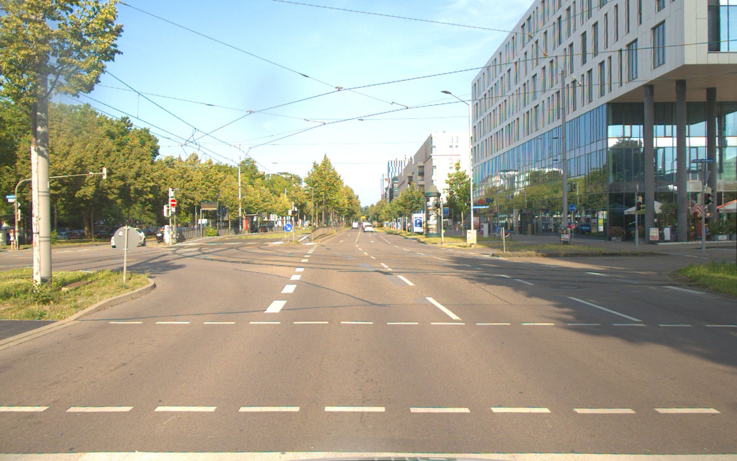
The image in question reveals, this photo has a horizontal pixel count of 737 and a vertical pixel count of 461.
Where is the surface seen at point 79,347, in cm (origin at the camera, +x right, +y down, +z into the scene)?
(-361, 141, 758)

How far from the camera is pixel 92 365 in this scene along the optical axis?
6.62 meters

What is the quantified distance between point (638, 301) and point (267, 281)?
8.89 m

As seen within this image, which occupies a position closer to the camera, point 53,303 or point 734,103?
point 53,303

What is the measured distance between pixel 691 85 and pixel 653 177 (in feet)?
22.5

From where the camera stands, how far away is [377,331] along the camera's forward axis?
861cm

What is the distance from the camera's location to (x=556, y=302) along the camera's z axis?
470 inches

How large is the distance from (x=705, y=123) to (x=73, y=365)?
158ft

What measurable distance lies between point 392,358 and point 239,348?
198 cm

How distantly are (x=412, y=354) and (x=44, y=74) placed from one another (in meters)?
8.06

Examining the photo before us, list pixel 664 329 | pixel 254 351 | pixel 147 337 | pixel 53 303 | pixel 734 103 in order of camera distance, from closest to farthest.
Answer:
pixel 254 351 → pixel 147 337 → pixel 664 329 → pixel 53 303 → pixel 734 103

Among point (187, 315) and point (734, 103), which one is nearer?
point (187, 315)

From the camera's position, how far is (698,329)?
918 centimetres

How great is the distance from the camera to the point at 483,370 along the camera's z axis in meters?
6.55

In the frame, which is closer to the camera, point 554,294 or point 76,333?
point 76,333

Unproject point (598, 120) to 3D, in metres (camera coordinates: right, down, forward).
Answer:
(18.71, -8.43, 51.82)

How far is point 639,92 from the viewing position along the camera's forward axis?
46.3 meters

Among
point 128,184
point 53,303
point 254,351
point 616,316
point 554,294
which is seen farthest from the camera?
point 128,184

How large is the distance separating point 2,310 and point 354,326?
20.0ft

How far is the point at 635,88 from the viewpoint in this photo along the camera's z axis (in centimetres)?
4492

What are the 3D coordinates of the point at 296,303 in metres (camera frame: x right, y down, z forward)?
(-1.47, 1.37, 11.62)

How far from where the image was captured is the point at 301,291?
1373 cm

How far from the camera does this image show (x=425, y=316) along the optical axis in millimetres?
10049
